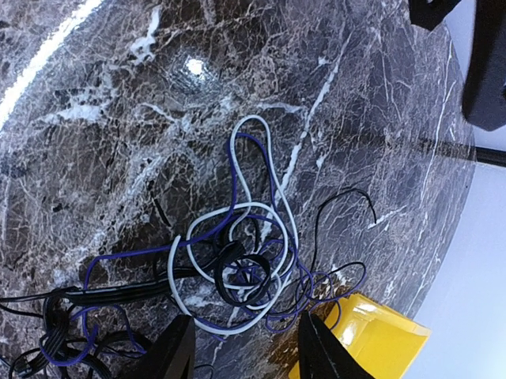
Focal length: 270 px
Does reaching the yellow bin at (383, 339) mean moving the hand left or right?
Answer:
Right, that's it.
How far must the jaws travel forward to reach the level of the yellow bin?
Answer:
Something like 120 millimeters.
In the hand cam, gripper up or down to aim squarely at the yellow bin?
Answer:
Shift down.
